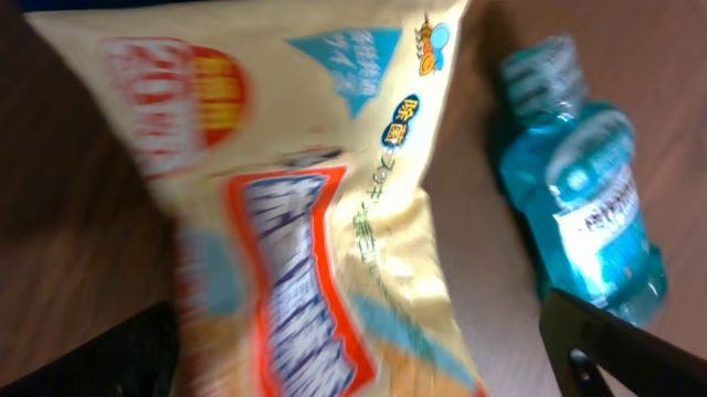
[request] What's the as-the-crow-flies distance from the point at x=42, y=87 to the point at x=595, y=360? [centimeters]
[reply] 17.5 centimeters
[request] which is deeper the point at x=42, y=87 or the point at x=610, y=147
[reply] The point at x=610, y=147
[request] The point at x=645, y=300 — depth? [centimeters]
[reply] 20.6 centimeters
[request] Tell me the distance between the camera and the point at x=141, y=280. [centimeters]
[reply] 13.5 centimeters
